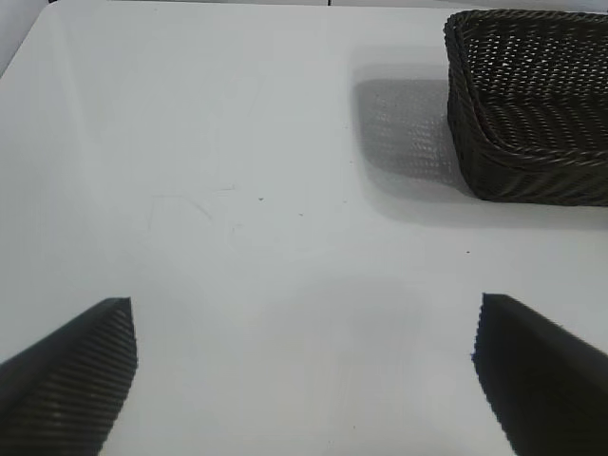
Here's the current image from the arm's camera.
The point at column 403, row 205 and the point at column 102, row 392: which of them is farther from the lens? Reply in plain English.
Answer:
Between the point at column 403, row 205 and the point at column 102, row 392, the object deeper in the scene is the point at column 403, row 205.
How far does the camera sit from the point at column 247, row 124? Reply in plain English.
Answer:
Measured from the camera, the point at column 247, row 124 is 0.516 meters away.
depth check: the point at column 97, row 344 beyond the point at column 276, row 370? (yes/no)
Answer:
No
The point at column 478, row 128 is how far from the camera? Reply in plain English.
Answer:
The point at column 478, row 128 appears at a camera distance of 0.402 meters.
